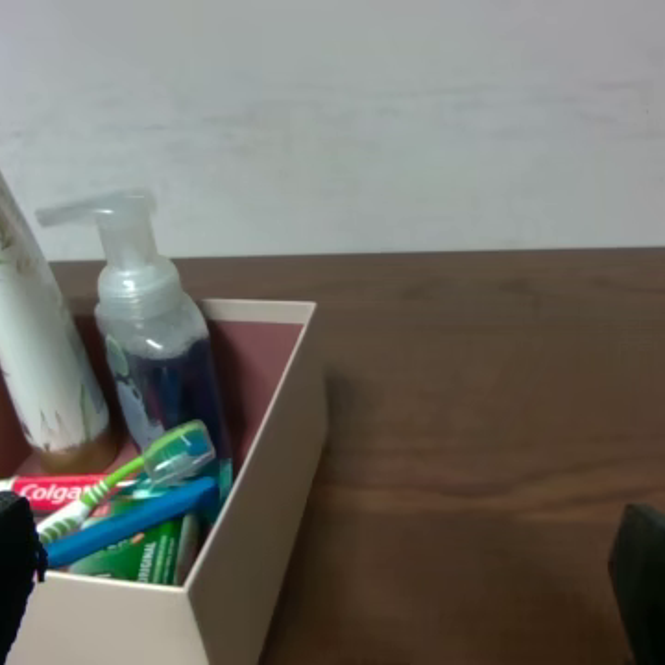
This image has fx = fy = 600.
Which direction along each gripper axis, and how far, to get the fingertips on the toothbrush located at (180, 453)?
7.0 cm to the left, then 11.1 cm down, then 17.7 cm forward
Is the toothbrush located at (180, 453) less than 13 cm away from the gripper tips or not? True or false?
false
